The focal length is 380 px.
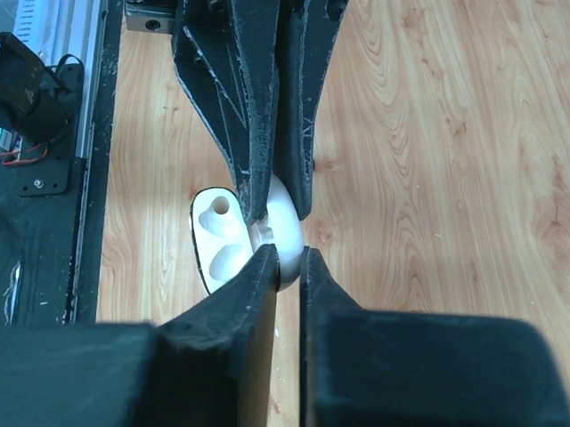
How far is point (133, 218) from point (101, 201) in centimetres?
5.5

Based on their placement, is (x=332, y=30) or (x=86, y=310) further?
(x=86, y=310)

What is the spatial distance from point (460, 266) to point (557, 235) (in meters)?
0.123

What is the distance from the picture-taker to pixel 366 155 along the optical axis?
0.486 m

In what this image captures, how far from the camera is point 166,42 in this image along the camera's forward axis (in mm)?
567

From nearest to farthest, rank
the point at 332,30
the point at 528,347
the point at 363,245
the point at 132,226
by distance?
1. the point at 528,347
2. the point at 332,30
3. the point at 363,245
4. the point at 132,226

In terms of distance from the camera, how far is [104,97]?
1.812 ft

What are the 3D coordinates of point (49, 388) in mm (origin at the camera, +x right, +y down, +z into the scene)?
(-19, 14, 31)

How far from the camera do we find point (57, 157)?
1.686ft

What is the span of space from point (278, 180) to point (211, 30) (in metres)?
0.064

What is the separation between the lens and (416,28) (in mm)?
538

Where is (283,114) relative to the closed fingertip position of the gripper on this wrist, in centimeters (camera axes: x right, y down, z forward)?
(0.0, -5.3, -1.3)

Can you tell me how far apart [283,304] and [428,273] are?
17.2 cm

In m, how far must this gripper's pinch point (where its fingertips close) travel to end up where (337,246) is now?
0.313

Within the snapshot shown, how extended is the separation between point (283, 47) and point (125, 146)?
1.474ft

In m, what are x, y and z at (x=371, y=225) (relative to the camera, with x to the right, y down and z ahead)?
(0.105, 0.014, 0.459)

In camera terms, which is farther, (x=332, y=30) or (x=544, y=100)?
(x=544, y=100)

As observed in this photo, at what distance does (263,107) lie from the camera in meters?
0.127

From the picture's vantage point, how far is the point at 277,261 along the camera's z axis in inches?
5.34

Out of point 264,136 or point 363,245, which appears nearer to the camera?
point 264,136

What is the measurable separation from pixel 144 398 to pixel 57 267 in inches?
20.15

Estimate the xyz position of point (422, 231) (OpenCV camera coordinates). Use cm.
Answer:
(16.5, 2.2, 45.1)

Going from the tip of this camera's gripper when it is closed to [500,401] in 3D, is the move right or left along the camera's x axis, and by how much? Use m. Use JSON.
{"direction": "right", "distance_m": 0.017}

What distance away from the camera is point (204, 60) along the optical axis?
0.149 metres

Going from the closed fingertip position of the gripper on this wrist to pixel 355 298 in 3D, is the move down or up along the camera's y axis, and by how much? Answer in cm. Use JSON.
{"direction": "down", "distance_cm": 8.0}

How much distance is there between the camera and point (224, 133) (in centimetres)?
15.9

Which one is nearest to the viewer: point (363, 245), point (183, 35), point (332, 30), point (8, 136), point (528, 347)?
point (528, 347)
